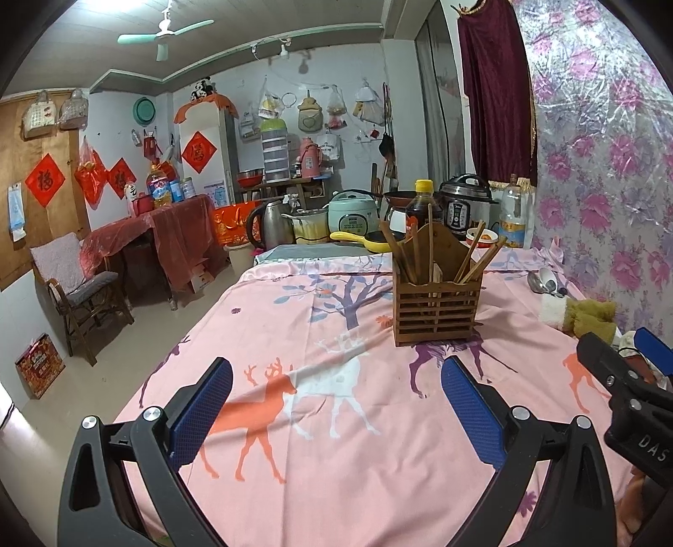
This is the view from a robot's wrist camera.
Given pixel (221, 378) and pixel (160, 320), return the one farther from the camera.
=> My answer is pixel (160, 320).
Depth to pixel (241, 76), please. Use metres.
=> It's roughly 1.95 m from the lens.
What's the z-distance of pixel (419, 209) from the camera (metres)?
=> 0.44 m, roughly.
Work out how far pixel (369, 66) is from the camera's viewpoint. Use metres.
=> It's roughly 1.86 m from the lens.
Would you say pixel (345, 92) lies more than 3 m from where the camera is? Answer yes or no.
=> no
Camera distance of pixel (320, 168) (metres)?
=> That's 2.25 m.
